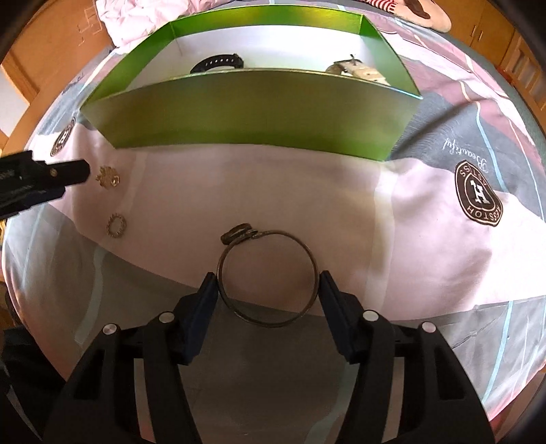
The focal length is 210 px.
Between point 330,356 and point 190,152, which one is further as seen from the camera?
point 190,152

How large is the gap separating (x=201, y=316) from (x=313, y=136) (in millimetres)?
135

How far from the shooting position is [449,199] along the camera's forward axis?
0.14 metres

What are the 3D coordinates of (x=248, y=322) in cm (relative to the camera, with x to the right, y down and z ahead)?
(-1.3, 6.2, 12.1)

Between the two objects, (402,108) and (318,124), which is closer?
(402,108)

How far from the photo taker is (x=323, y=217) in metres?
0.14

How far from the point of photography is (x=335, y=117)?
12.0 cm

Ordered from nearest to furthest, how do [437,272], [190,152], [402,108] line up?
[402,108] < [437,272] < [190,152]

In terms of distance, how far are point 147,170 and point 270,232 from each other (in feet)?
0.41

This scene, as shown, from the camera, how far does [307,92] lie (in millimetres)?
105

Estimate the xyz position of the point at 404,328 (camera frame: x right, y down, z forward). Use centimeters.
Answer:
(5.6, 4.4, 6.6)

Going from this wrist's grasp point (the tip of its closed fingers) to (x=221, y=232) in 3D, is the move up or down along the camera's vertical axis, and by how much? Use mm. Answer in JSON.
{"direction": "up", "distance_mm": 30}

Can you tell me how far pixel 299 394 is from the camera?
0.10 m

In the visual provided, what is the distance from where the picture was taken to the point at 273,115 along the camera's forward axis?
12.8cm

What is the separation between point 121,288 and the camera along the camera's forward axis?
5.15 inches

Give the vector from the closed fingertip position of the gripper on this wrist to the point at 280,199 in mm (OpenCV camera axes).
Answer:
(7, -52, 16)

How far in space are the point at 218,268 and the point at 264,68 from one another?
12.5 centimetres

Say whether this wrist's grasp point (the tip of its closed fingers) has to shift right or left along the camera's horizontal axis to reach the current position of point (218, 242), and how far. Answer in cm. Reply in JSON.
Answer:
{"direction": "left", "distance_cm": 3.6}

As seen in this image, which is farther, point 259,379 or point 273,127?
point 273,127

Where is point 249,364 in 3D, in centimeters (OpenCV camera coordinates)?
(-1.3, 9.0, 11.2)

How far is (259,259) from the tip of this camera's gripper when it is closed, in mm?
16

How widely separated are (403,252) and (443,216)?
58 mm

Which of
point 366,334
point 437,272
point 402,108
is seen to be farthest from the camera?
point 437,272

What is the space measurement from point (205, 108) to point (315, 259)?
12.7 cm

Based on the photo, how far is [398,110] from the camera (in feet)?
0.33

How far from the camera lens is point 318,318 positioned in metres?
0.12

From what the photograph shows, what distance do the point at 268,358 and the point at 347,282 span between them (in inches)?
2.76
